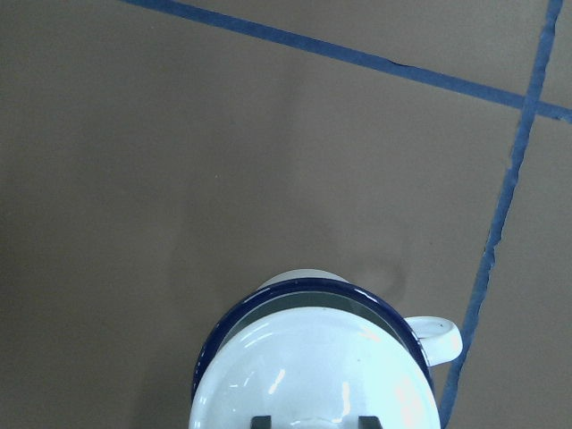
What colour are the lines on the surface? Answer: The lines are blue.
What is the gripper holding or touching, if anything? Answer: Unclear; a white rounded object is right in front of the camera, over a mug
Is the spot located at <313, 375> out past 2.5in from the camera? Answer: Yes
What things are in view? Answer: A mug with a dark rim, a white rounded object, and a surface with lines
